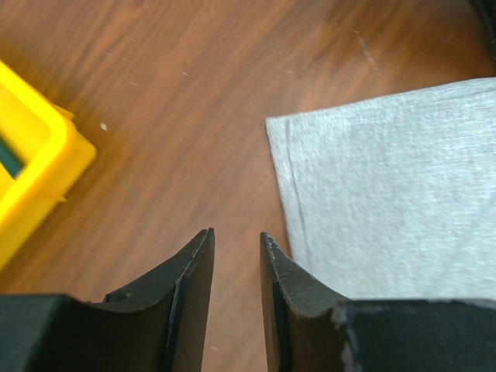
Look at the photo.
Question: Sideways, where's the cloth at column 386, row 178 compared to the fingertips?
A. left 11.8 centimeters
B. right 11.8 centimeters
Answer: B

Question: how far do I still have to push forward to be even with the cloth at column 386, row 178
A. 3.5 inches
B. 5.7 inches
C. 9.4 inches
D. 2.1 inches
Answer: A

